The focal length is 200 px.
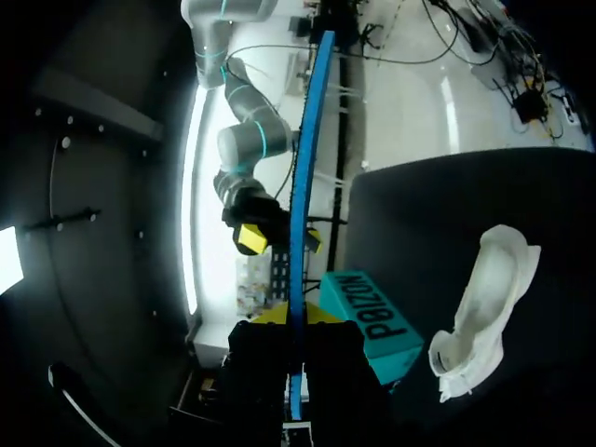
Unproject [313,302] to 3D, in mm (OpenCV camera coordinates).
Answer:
(262, 1355, 3463)

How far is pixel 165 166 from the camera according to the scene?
8.113 ft

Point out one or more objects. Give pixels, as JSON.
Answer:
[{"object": "shoe", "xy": [486, 302]}, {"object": "insole", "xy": [300, 178]}]

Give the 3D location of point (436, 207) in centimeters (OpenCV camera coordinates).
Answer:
(29.7, -4.8, 35.0)

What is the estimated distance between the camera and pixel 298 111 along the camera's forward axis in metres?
2.75

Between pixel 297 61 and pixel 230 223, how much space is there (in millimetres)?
3684

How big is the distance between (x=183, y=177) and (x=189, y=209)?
521 millimetres

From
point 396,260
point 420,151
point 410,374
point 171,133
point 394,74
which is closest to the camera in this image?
point 410,374

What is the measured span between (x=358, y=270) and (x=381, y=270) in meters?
0.17

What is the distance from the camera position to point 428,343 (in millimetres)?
308

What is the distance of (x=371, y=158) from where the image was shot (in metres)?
2.18

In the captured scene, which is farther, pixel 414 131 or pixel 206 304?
pixel 206 304

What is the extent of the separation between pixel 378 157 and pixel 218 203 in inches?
96.04

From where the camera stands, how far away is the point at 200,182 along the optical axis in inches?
113.48

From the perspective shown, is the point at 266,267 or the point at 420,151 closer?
the point at 420,151

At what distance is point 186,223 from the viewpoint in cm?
267.4

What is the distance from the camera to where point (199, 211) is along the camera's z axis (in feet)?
9.77

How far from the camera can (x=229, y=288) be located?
3302 mm
